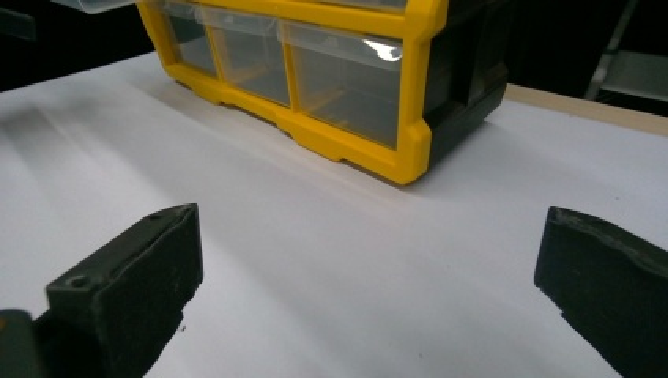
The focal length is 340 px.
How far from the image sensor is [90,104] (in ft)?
1.382

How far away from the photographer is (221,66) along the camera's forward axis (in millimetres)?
368

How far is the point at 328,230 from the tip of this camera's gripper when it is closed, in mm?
122

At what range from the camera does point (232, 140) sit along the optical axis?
33.0 cm

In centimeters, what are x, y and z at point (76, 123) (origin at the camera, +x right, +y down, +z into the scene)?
(-28.9, -7.5, 38.3)

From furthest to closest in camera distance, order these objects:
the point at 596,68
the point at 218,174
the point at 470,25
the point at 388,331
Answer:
the point at 596,68 > the point at 218,174 > the point at 470,25 > the point at 388,331

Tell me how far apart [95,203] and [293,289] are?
0.188m

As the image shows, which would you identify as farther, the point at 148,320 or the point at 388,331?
the point at 388,331

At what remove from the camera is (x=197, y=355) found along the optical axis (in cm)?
17.2

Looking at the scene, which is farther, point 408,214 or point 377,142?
point 377,142

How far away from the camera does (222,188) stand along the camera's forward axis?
0.275m

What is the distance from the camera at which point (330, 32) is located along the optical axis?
23.1 cm

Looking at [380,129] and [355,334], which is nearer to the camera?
[355,334]

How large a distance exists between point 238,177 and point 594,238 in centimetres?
25.2

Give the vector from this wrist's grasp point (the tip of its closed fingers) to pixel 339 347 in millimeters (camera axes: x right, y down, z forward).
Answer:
(-6, 70, 58)

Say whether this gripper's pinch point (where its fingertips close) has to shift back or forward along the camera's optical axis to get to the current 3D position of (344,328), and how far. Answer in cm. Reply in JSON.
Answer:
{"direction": "forward", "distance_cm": 6.5}

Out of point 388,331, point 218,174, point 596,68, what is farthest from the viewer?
point 596,68

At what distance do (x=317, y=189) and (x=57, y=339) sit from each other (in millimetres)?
216

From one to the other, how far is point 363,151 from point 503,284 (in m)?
0.129

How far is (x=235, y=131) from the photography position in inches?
13.56

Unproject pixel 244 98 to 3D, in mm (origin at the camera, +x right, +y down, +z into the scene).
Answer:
(-90, -94, 351)

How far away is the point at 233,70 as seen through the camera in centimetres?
35.5

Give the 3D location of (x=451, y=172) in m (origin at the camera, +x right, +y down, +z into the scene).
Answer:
(0.094, -0.014, 0.271)

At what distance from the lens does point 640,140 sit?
28.7cm

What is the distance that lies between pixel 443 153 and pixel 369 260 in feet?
0.359

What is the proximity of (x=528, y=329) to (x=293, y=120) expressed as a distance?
0.757 ft

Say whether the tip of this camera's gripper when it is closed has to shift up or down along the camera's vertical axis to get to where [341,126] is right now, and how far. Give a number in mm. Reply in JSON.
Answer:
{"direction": "up", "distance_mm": 60}
